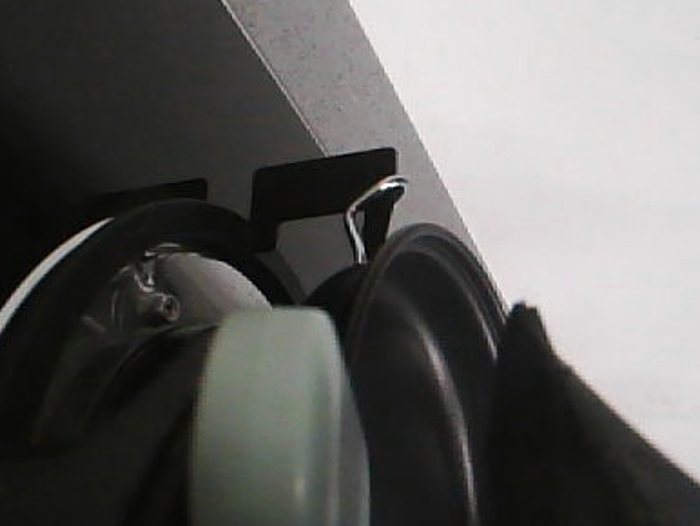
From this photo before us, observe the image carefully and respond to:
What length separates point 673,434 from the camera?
82.6 centimetres

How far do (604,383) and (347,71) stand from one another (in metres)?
0.44

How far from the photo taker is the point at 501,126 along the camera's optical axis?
0.50 metres

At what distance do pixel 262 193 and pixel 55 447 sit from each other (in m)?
0.14

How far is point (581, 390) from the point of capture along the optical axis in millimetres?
101

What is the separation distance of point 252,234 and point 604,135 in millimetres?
273

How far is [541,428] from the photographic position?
0.10 m

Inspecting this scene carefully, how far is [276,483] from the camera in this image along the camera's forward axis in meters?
0.09

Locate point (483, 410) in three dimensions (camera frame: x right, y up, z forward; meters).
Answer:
(0.043, -0.047, 0.286)

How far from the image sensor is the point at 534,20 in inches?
16.79

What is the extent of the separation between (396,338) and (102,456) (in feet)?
0.57

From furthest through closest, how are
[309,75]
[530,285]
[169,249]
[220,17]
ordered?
[530,285], [309,75], [220,17], [169,249]

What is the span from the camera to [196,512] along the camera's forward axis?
93 mm

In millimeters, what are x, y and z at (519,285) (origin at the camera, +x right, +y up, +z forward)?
(123, -17, 644)

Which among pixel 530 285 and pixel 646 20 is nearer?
pixel 646 20

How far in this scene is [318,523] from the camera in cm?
9.2

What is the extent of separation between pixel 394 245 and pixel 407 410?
0.07 m

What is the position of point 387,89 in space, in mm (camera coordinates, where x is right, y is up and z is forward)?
(20, 94, 475)

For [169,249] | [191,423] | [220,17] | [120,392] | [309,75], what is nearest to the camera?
[191,423]

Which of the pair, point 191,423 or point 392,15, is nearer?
point 191,423

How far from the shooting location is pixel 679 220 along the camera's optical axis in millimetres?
547

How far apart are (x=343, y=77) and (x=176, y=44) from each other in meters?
0.14

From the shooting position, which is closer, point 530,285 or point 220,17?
point 220,17
